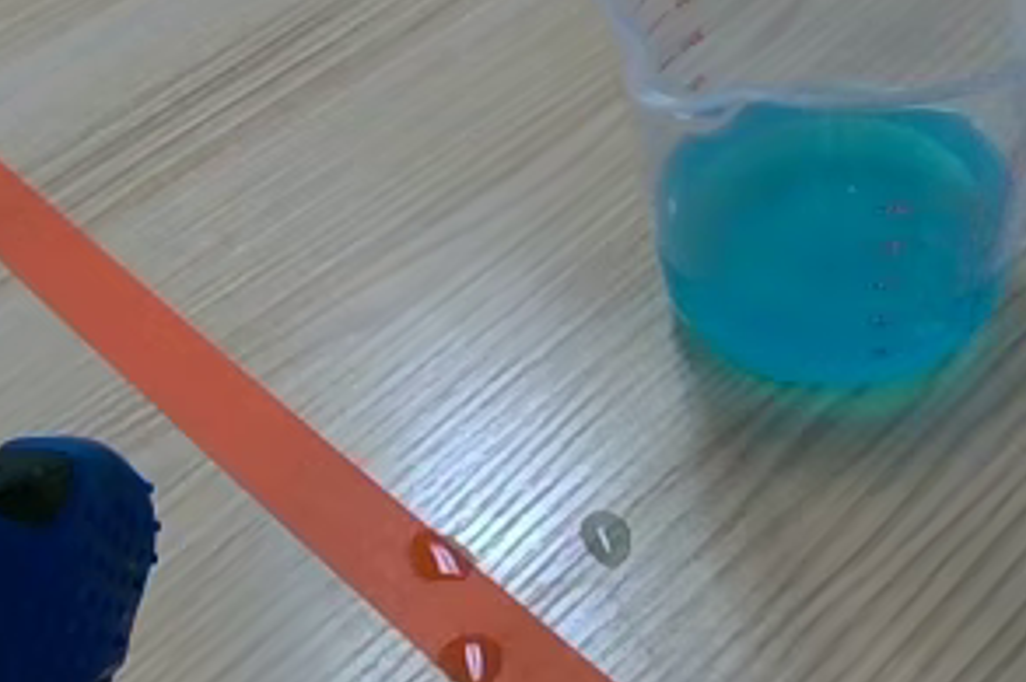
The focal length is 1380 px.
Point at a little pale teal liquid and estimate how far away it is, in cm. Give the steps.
Location: (824, 236)
Endpoints: (660, 244), (999, 244)
Size in pixels = 999 - 660 = 339 px
Actual size ≈ 6.6 cm
Depth = focal length × actual size / size in pixels = 1380 × 6.6 / 339 = 26.9 cm
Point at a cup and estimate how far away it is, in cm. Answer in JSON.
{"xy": [852, 26], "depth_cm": 30.9}
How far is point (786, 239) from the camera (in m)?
0.26
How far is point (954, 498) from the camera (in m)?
0.27
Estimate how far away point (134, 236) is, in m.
0.35
